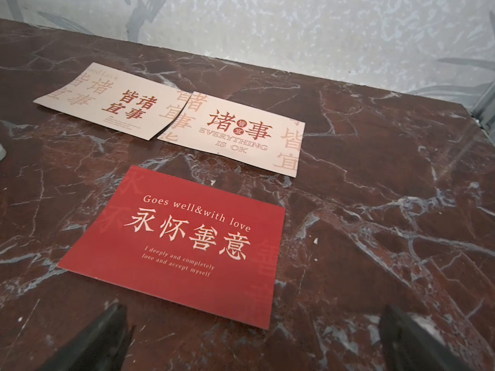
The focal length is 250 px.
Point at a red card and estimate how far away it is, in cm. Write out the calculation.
Position in the image: (180, 241)
Opposite edges: (98, 217), (275, 268)
Size in pixels = sqrt((275 - 98)**2 + (268 - 217)**2) = 184 px
Physical size ~ 14.3 cm
Distance = focal length * physical size / size in pixels = 250 * 14.3 / 184 = 19.4 cm
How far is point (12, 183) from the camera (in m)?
0.211
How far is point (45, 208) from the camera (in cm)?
19.9
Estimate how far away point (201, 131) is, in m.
0.282
